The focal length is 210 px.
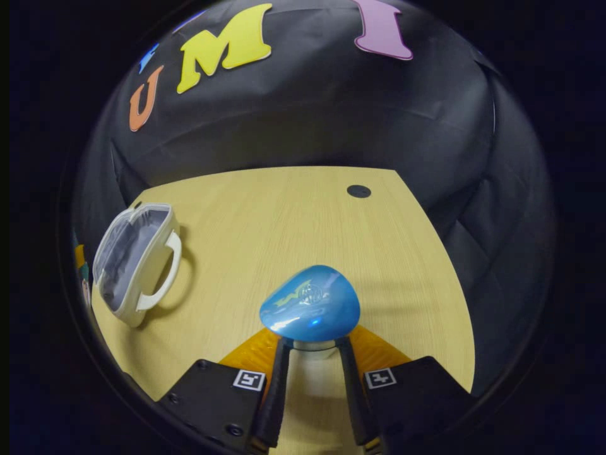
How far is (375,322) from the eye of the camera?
0.232 meters

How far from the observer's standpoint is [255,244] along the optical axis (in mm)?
353

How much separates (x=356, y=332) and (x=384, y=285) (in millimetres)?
184

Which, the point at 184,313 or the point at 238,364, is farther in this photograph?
the point at 184,313

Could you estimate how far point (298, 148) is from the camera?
0.594m

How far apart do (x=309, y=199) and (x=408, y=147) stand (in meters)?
0.393

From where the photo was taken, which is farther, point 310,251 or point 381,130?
point 381,130

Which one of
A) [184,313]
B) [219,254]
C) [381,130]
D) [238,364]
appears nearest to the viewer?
[238,364]

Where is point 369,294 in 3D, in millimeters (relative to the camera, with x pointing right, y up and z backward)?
(94, -104, -267)

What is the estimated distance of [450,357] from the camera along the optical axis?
0.171 metres

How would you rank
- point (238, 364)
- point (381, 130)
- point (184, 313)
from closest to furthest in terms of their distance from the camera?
point (238, 364) → point (184, 313) → point (381, 130)

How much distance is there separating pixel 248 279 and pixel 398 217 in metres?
0.313

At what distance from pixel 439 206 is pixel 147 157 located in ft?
3.748

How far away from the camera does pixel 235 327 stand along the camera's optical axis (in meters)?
0.238

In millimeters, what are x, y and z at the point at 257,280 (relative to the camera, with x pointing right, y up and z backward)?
(-69, -89, -295)

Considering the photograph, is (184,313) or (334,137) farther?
(334,137)

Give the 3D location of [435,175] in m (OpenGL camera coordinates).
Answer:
(0.461, 0.219, -0.606)

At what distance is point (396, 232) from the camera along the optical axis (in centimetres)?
36.0

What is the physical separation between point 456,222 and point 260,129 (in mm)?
866

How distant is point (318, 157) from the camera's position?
609mm

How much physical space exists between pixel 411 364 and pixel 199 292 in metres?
0.308

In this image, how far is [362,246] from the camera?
0.336 metres

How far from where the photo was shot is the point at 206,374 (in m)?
0.060
